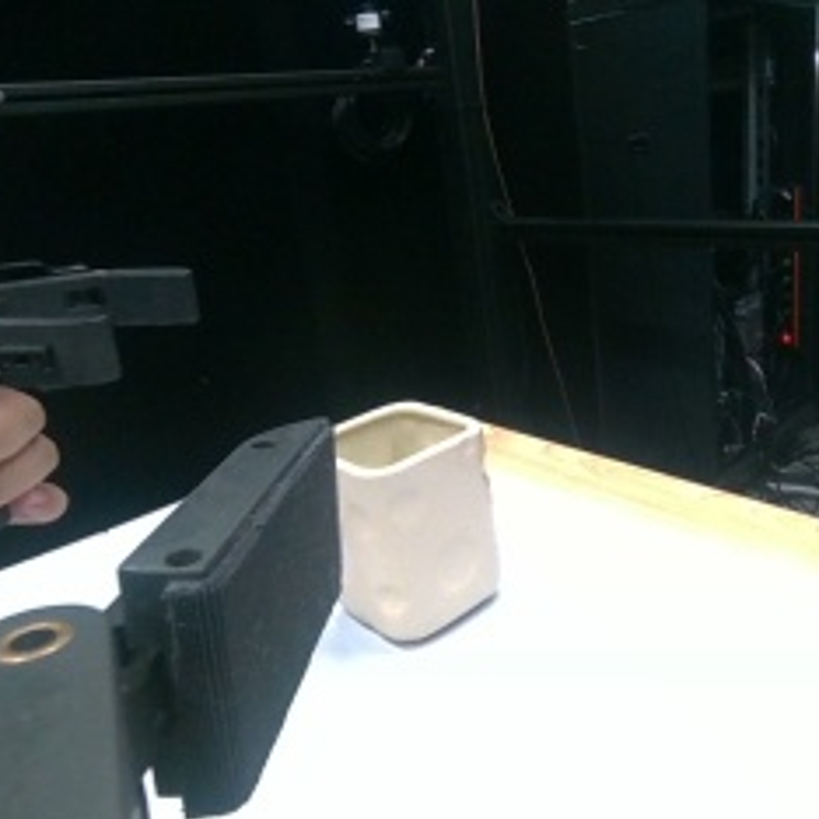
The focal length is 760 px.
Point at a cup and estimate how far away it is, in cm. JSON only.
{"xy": [414, 519], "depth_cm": 38.8}
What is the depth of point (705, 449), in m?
1.81
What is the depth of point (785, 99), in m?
2.02
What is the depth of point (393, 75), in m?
1.44
